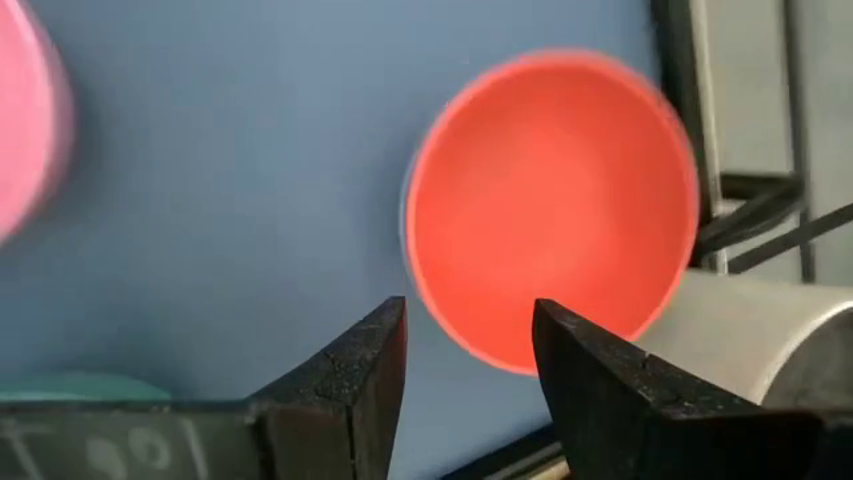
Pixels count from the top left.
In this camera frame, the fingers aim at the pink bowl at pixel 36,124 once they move up.
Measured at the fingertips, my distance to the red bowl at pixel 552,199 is 0.177 m.
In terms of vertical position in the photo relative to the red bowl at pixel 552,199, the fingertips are further down.
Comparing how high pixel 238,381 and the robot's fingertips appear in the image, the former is lower.
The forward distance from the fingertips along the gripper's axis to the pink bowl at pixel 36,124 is 0.067 m.
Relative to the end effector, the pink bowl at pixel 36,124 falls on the left.
